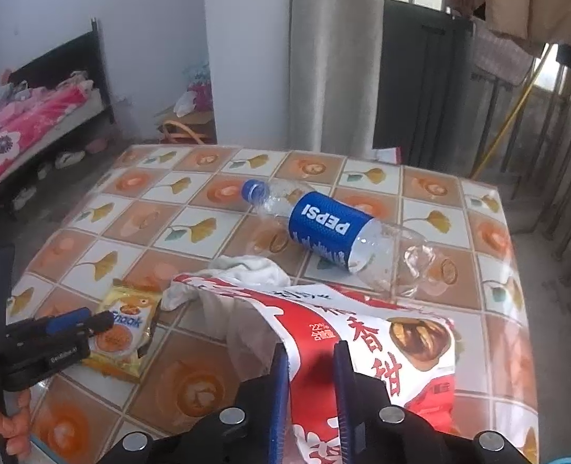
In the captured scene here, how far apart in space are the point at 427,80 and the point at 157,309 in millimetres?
922

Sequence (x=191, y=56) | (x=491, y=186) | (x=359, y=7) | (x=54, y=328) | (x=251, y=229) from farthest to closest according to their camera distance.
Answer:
(x=191, y=56)
(x=359, y=7)
(x=491, y=186)
(x=251, y=229)
(x=54, y=328)

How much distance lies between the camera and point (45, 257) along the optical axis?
1.240 feet

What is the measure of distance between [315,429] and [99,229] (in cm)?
42.9

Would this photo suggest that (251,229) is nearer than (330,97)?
Yes

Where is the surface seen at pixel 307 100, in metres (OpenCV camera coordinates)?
(0.058, -0.388, 0.892)

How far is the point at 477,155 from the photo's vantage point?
1.386m

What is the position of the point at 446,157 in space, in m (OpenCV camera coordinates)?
(0.520, -0.261, 0.953)

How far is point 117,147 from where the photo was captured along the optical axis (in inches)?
87.36

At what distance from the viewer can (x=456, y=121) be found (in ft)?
2.852

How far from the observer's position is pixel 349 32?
783 mm

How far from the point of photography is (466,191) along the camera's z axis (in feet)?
1.490

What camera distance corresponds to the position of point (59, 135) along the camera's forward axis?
1.767 m

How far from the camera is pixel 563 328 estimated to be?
72.7 cm

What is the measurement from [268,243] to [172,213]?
15.9 centimetres

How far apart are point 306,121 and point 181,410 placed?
0.869 meters

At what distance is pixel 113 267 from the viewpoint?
35.5 centimetres

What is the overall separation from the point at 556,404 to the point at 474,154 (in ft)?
4.082

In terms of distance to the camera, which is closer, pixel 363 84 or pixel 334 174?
pixel 334 174

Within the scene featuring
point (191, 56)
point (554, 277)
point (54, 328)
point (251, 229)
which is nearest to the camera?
point (54, 328)

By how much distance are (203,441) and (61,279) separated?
386mm

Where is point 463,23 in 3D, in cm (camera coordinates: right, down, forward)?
(47.7, -62.5, 67.9)

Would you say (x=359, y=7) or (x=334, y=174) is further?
(x=359, y=7)
